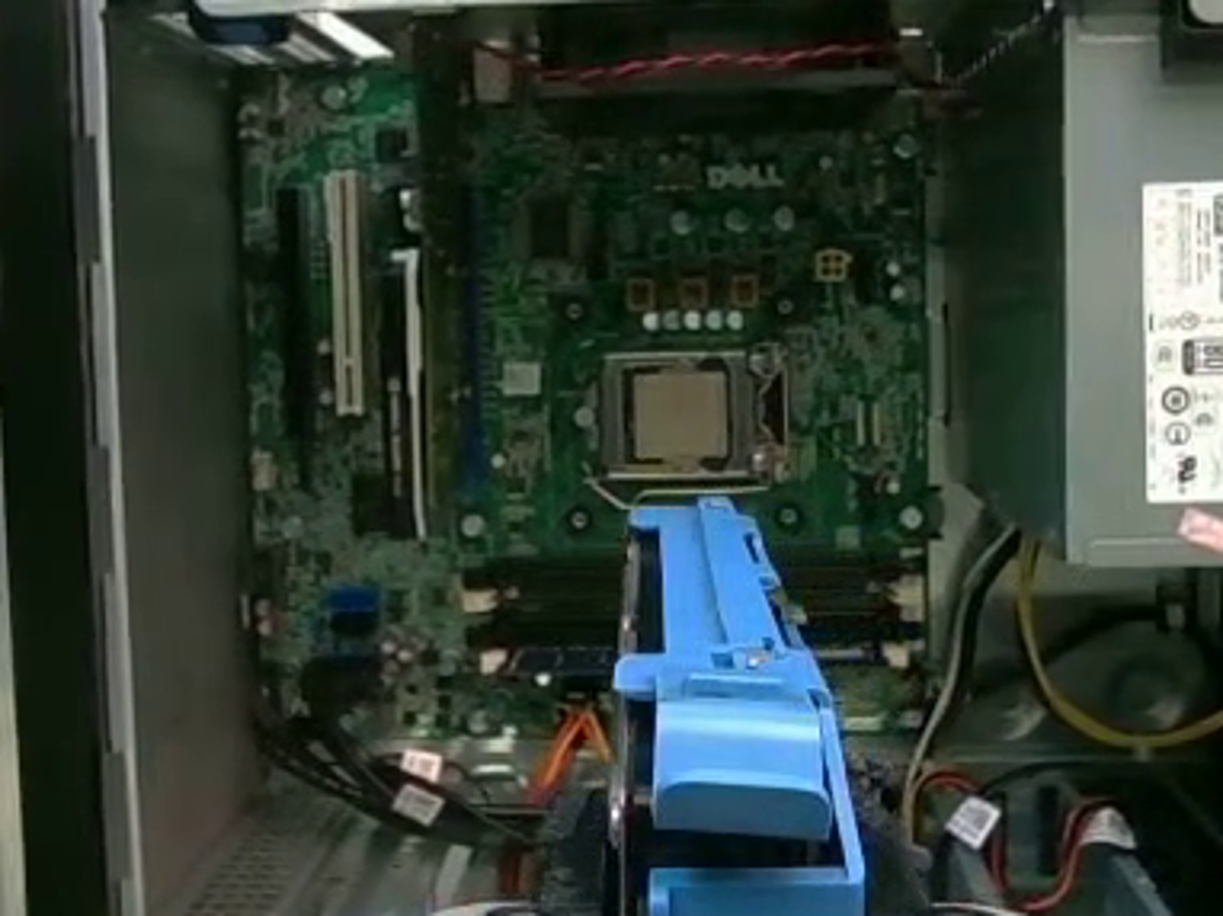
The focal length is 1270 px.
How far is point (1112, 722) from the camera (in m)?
0.46
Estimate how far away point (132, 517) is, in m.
0.32
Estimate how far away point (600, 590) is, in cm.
44.9
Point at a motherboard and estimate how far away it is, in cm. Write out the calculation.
Location: (545, 315)
Opposite edges: (250, 400), (929, 394)
Size in the image = √((929 - 250)² + (400 - 394)²) = 679 px
Physical size ≈ 24.3 cm
Depth = focal length · physical size / size in the image = 1270 · 24.3 / 679 = 45.5 cm
